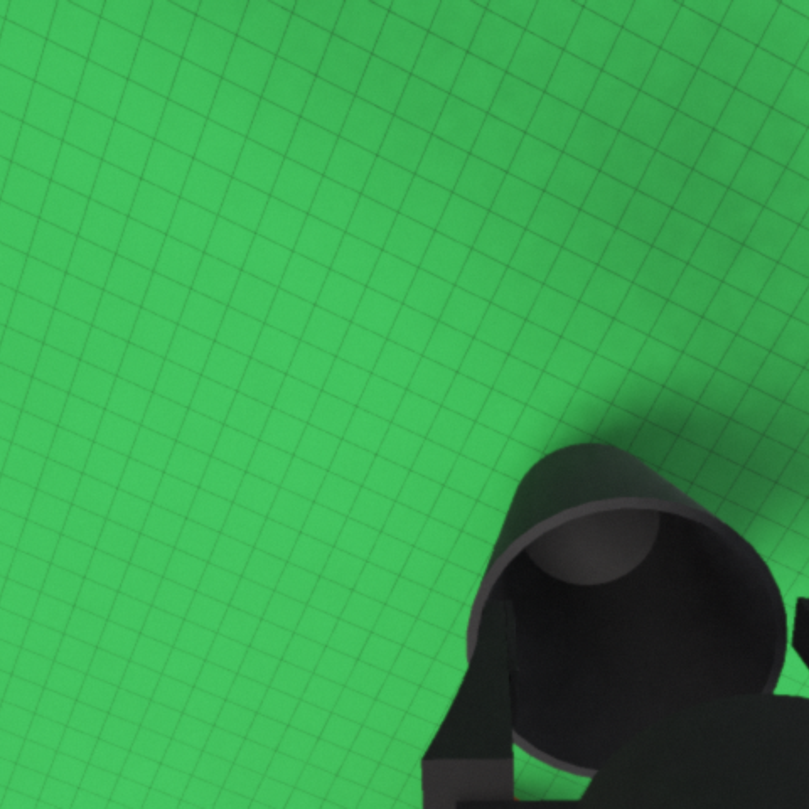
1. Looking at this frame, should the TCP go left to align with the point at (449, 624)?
yes
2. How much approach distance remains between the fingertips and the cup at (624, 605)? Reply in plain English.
Along the gripper's pointing direction, the cup at (624, 605) lies ahead of the fingertips by 68mm.
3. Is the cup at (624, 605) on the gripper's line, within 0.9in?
no
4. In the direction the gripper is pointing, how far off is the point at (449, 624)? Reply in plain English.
Along the tool axis, the point at (449, 624) sits beyond the tool tip by 89mm.
